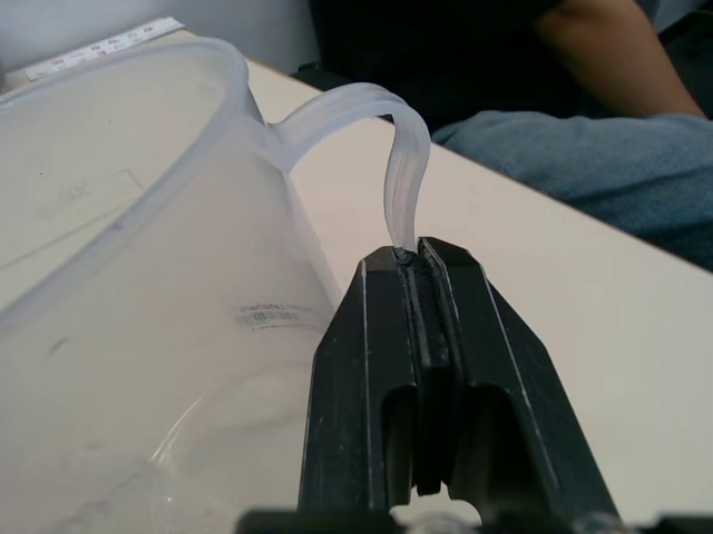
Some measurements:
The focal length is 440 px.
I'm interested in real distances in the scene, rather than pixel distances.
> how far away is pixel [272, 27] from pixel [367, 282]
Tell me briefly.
Somewhere around 34.4 in.
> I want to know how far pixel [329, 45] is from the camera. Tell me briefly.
Estimated at 30.8 in.
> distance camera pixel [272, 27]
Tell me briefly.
Around 31.7 in.
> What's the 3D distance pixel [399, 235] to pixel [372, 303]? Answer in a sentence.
I'd say 1.0 in.
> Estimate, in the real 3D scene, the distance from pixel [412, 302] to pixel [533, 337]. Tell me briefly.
Approximately 0.7 in.
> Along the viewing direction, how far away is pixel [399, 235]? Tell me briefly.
Roughly 3.4 in.
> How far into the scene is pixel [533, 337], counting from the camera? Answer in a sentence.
It's 2.5 in away.
